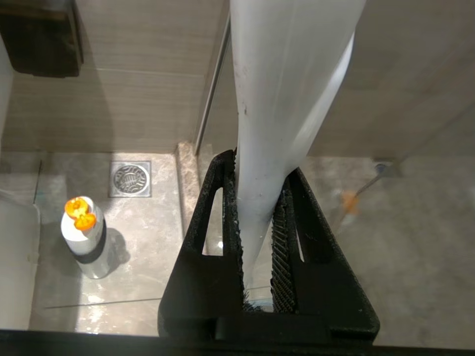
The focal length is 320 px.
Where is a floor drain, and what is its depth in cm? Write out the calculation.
Position in the image: (130, 184)
Edge pixels: (110, 179), (150, 179)
Span in pixels = 150 - 110 = 40 px
True span ≈ 9.6 cm
Distance from the camera = focal length * true span / span in pixels = 320 * 9.6 / 40 = 76.8 cm
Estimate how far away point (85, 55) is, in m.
0.553
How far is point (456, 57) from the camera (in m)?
0.642
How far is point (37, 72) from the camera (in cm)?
51.4
